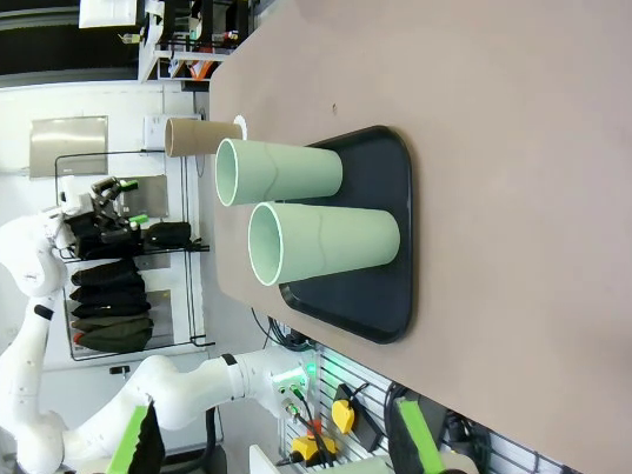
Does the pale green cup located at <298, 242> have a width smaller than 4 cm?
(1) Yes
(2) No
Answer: 2
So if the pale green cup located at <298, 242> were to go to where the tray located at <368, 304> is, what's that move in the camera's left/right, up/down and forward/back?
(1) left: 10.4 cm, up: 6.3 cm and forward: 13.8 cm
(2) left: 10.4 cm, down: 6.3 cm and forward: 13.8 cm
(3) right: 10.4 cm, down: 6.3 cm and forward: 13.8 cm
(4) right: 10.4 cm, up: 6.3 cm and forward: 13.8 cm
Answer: 3
